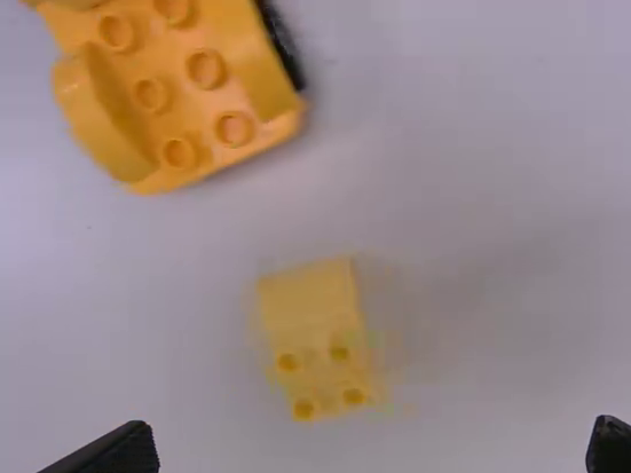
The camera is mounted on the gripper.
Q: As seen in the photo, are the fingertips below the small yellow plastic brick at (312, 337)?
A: Yes
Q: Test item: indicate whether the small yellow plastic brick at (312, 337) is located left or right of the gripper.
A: Left
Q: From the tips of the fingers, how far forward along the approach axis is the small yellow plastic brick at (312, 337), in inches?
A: 1.8 inches
